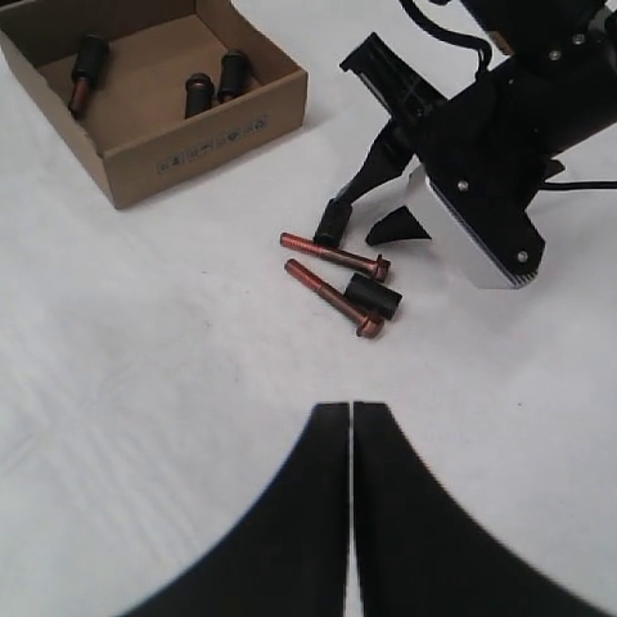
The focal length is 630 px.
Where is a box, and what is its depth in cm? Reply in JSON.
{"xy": [208, 140], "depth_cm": 41.3}
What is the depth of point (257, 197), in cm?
43.5
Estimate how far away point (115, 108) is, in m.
0.451
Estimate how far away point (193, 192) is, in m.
0.430
